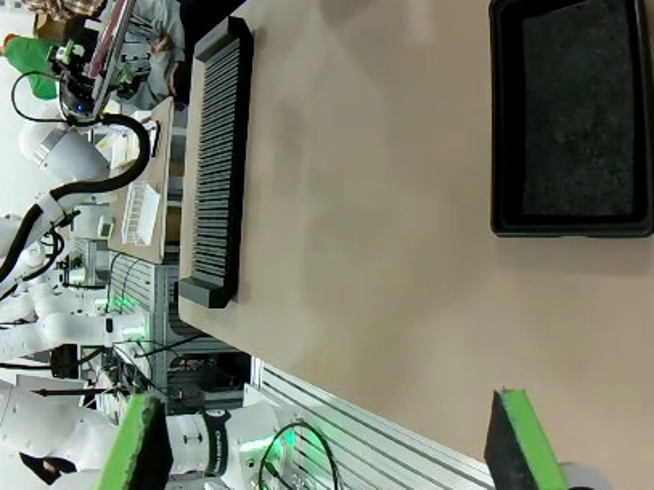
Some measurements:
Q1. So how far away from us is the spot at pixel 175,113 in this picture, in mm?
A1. 1971

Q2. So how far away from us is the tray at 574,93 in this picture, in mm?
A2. 376

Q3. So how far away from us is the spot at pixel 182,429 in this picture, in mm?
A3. 993

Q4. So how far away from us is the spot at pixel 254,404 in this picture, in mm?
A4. 1111

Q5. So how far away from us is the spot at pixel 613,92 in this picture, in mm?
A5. 347

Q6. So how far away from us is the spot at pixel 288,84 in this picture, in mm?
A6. 794

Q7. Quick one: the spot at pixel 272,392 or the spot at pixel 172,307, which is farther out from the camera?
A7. spot at pixel 172,307

